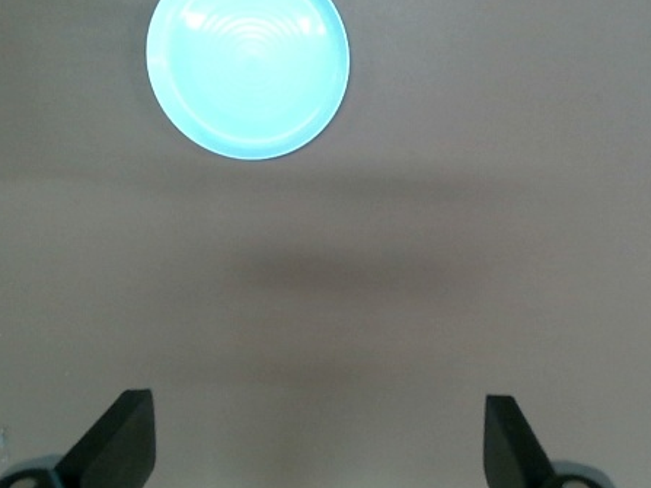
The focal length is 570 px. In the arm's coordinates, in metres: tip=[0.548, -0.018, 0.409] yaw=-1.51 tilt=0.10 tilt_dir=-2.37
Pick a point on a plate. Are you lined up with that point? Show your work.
Plate: at (246, 34)
Where the gripper would land: (320, 184)
Error right in the image ≈ -0.065 m
Error up in the image ≈ 0.145 m
Image right, in the arm's axes = (cos(yaw), sin(yaw)) = (cos(-1.51), sin(-1.51)) = (0.061, -0.998)
Image up, in the arm's axes = (-sin(yaw), cos(yaw)) = (0.998, 0.061)
Move = error right × image right + error up × image up = -0.065 × (0.061, -0.998) + 0.145 × (0.998, 0.061) = (0.141, 0.074) m
Goal = tip + move = (0.548, -0.018) + (0.141, 0.074) = (0.689, 0.056) m
Distance to move = √(0.141² + 0.074²) = 0.159 m
Lined up (within 0.02 m)? 0.159 ≥ 0.02, so no
